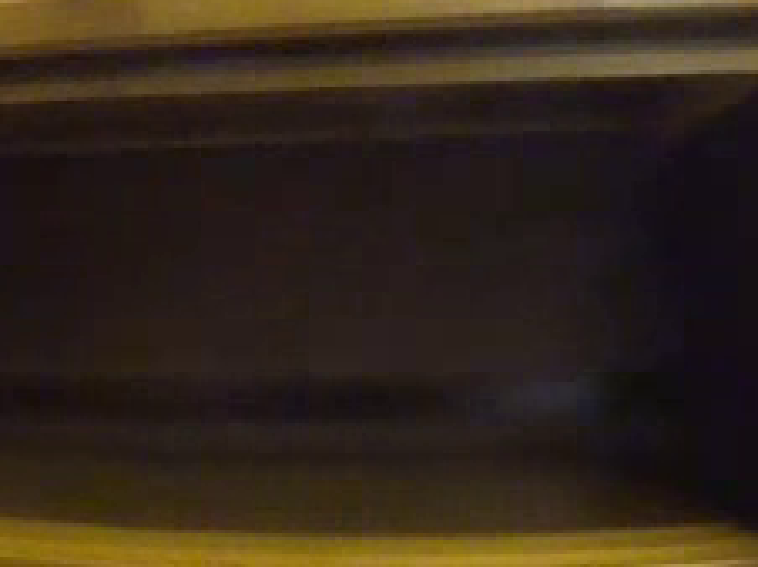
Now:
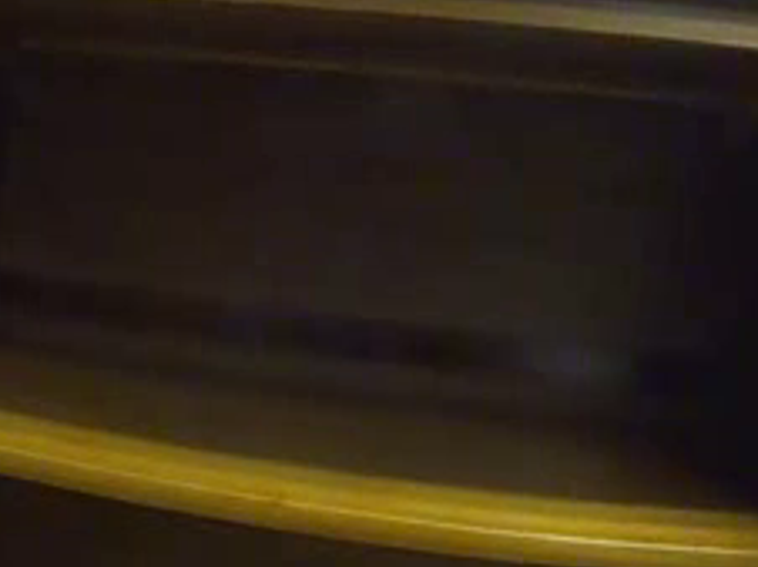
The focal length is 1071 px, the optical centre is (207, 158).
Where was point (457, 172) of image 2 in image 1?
[386, 224]
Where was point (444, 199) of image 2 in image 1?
[377, 252]
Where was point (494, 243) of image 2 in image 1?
[433, 288]
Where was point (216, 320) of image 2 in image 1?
[171, 396]
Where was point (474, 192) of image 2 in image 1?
[406, 242]
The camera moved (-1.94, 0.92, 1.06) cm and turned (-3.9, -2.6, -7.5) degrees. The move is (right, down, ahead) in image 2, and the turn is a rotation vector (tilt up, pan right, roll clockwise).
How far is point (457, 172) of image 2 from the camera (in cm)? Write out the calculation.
Match in image 1: (386, 224)
Lens distortion: too large to triangulate
Depth ≈ 73.3 cm
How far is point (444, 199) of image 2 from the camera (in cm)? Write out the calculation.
Match in image 1: (377, 252)
Lens distortion: too large to triangulate
Depth ≈ 73.1 cm
